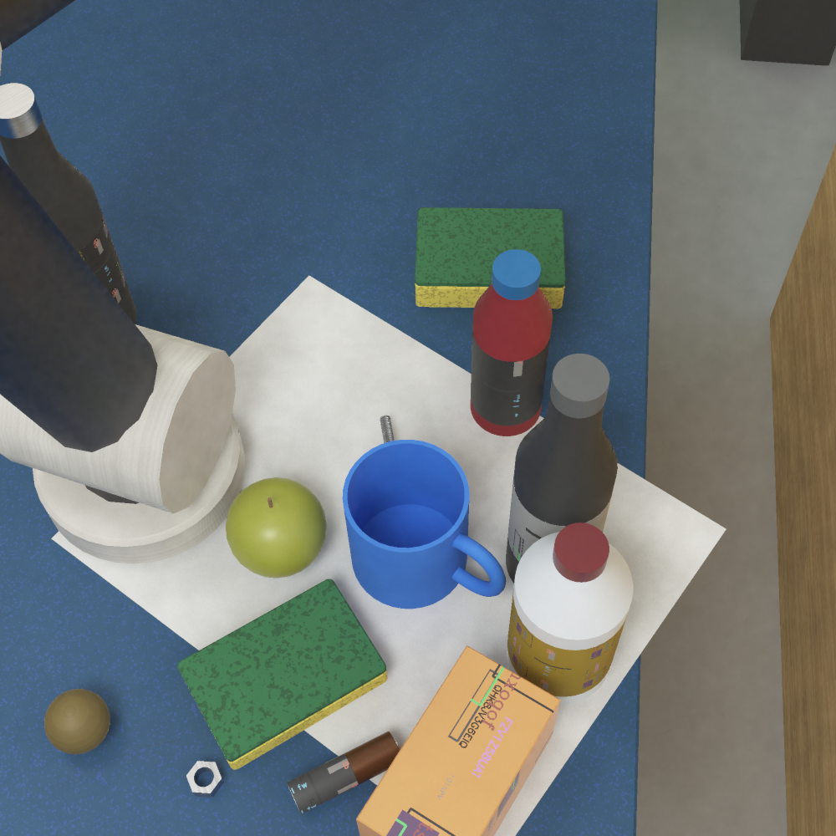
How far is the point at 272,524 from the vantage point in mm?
815

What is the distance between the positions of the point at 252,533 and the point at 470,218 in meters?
0.32

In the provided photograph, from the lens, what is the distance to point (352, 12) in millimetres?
1146

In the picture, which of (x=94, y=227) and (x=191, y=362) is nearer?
(x=191, y=362)

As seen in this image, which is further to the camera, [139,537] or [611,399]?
[611,399]

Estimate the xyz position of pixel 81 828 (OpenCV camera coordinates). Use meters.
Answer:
(-0.206, 0.252, 0.778)

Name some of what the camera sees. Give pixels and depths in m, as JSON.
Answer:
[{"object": "sponge", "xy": [282, 673], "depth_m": 0.801}, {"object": "bottle", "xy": [563, 460], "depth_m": 0.708}]

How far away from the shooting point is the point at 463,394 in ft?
3.07

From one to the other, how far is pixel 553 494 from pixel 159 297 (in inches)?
15.93

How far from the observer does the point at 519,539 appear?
2.612 ft

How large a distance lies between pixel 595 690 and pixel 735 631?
0.95m

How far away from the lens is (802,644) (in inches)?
62.18

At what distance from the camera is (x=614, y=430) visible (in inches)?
36.09

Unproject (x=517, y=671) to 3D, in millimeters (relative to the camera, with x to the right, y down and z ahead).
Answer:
(63, 161, 806)

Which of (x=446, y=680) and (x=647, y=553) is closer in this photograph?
(x=446, y=680)

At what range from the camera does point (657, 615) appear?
843 mm

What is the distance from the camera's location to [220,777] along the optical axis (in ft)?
2.57

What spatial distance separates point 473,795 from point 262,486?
24.6cm
